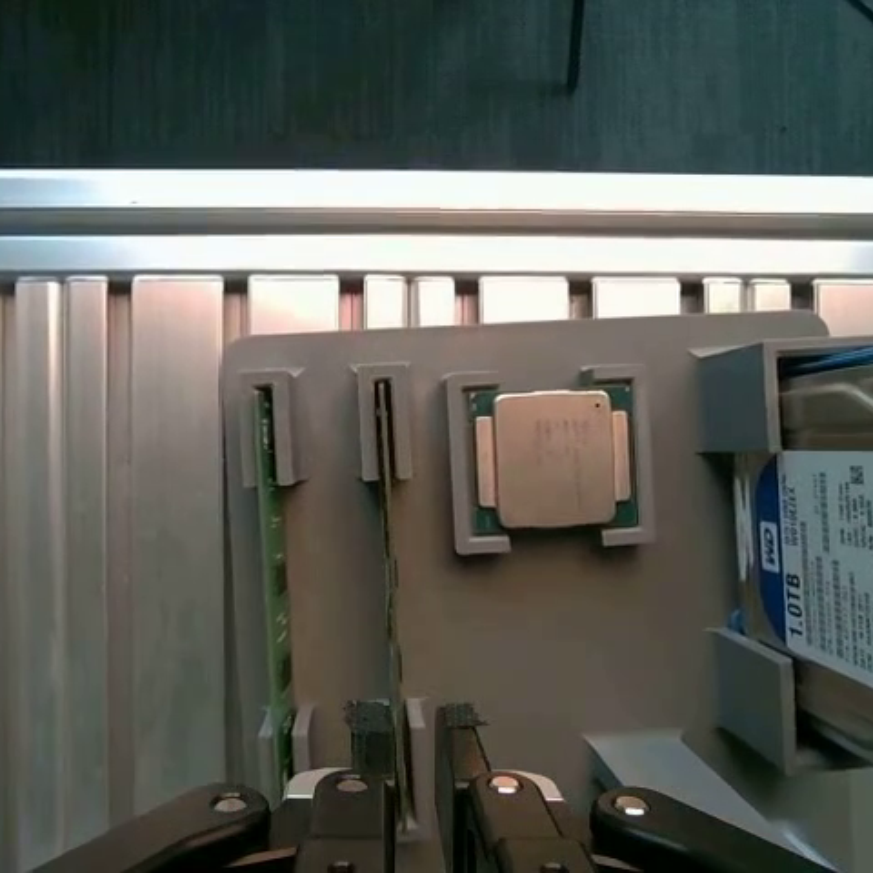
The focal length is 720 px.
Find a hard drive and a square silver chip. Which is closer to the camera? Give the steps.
Hard drive: at (852, 513), depth: about 18.0 cm
Square silver chip: at (553, 435), depth: about 22.7 cm
Comparison: 18.0 < 22.7
Closer: hard drive
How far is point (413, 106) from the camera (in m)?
1.11
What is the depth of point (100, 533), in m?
0.25
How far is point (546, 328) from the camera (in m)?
0.24
